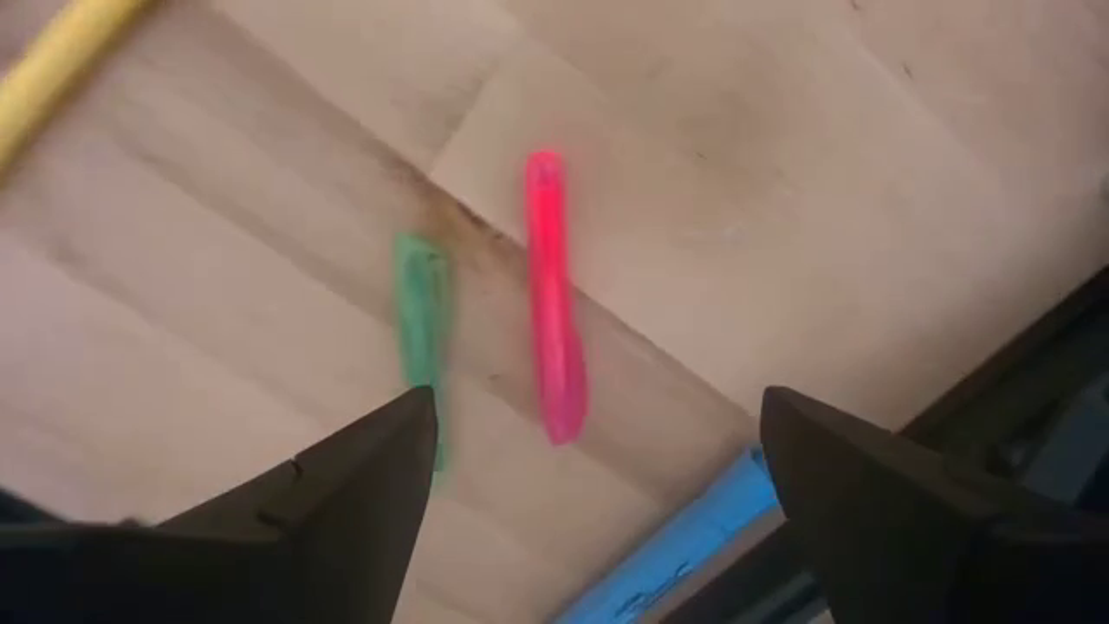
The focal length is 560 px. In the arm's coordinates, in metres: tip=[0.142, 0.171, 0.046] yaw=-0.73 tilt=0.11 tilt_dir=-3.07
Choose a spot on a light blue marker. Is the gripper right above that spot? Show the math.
Light blue marker: at (667, 538)
Spot straight below the gripper: (601, 293)
Gap right in the picture ≈ 0.026 m
Gap up in the picture ≈ -0.084 m
Picture right, in the arm's axes = (cos(yaw), sin(yaw)) = (cos(-0.73), sin(-0.73)) = (0.745, -0.667)
Picture up, in the arm's axes = (-sin(yaw), cos(yaw)) = (0.667, 0.745)
Move = gap right × picture right + gap up × picture up = 0.026 × (0.745, -0.667) + (-0.084) × (0.667, 0.745) = (-0.037, -0.080) m
New position = tip + move = (0.142, 0.171) + (-0.037, -0.080) = (0.105, 0.091) m
Distance to move = √((-0.037)² + (-0.080)²) = 0.088 m
Lined up (within 0.02 m)? 0.088 ≥ 0.02, so no
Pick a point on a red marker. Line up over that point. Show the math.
Red marker: at (553, 299)
Spot straight below the gripper: (601, 293)
Gap right in the picture ≈ -0.014 m
Gap up in the picture ≈ -0.001 m
Picture right, in the arm's axes = (cos(yaw), sin(yaw)) = (cos(-0.73), sin(-0.73)) = (0.745, -0.667)
Picture up, in the arm's axes = (-sin(yaw), cos(yaw)) = (0.667, 0.745)
Move = gap right × picture right + gap up × picture up = -0.014 × (0.745, -0.667) + (-0.001) × (0.667, 0.745) = (-0.011, 0.009) m
New position = tip + move = (0.142, 0.171) + (-0.011, 0.009) = (0.131, 0.180) m
Distance to move = √((-0.011)² + 0.009²) = 0.014 m
Lined up to begin with (within 0.02 m)? 0.014 < 0.02, so yes
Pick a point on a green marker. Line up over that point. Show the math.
Green marker: at (421, 338)
Spot straight below the gripper: (601, 293)
Gap right in the picture ≈ -0.054 m
Gap up in the picture ≈ -0.015 m
Picture right, in the arm's axes = (cos(yaw), sin(yaw)) = (cos(-0.73), sin(-0.73)) = (0.745, -0.667)
Picture up, in the arm's axes = (-sin(yaw), cos(yaw)) = (0.667, 0.745)
Move = gap right × picture right + gap up × picture up = -0.054 × (0.745, -0.667) + (-0.015) × (0.667, 0.745) = (-0.050, 0.025) m
New position = tip + move = (0.142, 0.171) + (-0.050, 0.025) = (0.092, 0.196) m
Distance to move = √((-0.050)² + 0.025²) = 0.056 m
Lined up to begin with (within 0.02 m)? 0.056 ≥ 0.02, so no
